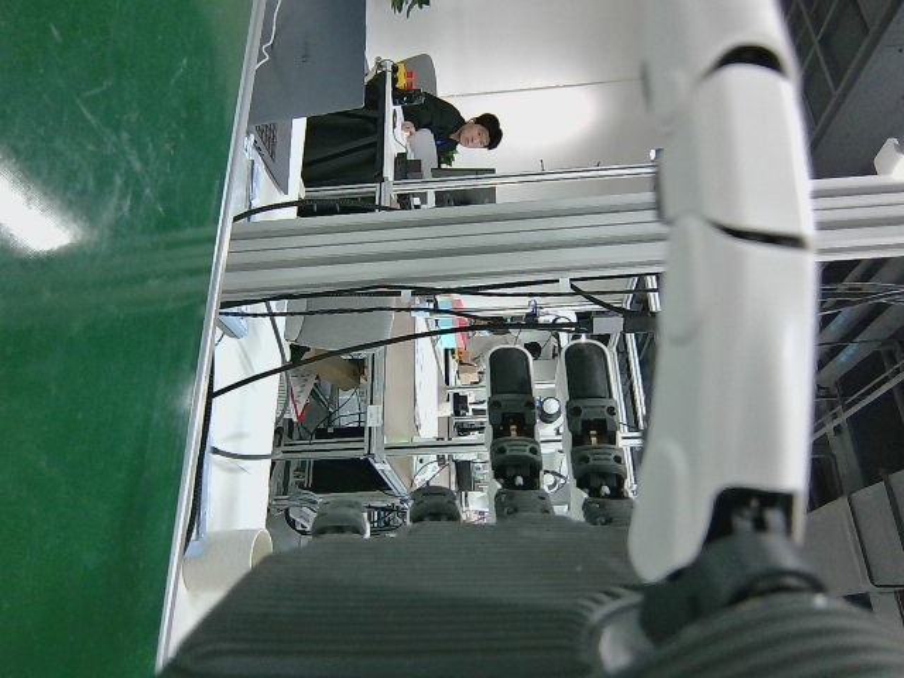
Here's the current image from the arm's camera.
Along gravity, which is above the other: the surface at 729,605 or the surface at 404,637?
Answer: It's the surface at 729,605.
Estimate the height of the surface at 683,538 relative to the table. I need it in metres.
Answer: It's 0.177m up.
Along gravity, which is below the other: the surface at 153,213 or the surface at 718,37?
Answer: It's the surface at 153,213.
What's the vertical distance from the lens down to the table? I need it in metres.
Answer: It's 0.146m up.
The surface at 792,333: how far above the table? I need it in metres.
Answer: It's 0.194m up.
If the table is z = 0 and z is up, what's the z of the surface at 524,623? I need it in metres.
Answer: Its height is 0.151m.
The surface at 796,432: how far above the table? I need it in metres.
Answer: Its height is 0.194m.
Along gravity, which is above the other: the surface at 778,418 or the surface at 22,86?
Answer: It's the surface at 778,418.
